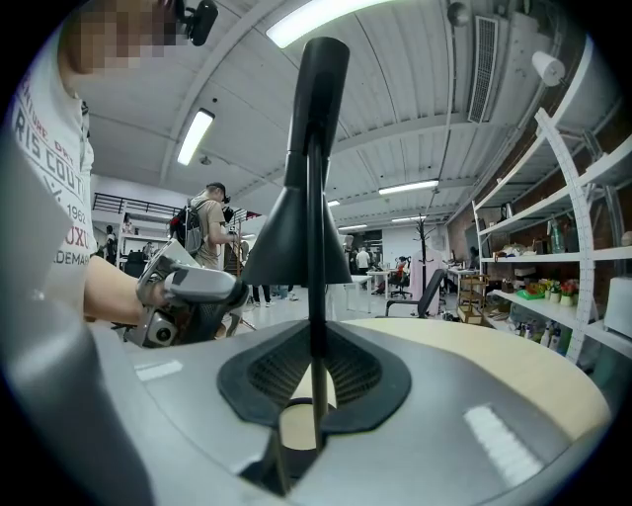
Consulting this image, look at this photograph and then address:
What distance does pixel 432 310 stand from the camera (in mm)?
1983

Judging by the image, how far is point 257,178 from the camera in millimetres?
2893

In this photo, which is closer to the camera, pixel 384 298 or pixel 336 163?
pixel 336 163

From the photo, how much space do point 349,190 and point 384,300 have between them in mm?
3090

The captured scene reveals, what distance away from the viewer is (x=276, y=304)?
11.258 feet

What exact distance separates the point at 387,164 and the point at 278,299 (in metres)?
4.109

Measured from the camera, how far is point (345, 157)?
2.447 m

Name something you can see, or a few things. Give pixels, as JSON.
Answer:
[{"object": "stem", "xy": [316, 297]}]

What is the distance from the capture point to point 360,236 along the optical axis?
4.801 meters

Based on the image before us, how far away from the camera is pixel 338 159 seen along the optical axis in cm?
251.5

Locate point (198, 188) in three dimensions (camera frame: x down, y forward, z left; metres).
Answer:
(-1.568, 3.075, 3.067)

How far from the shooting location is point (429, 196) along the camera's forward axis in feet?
11.741

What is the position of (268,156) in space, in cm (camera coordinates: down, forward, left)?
(-165.9, 234.8, 89.5)

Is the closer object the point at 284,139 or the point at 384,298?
the point at 284,139

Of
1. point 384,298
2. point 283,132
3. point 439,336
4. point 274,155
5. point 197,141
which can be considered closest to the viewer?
point 439,336

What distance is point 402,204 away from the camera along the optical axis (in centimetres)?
420.1

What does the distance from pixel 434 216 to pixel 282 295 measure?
5.702m

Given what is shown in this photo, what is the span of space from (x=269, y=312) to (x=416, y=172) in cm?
431.6
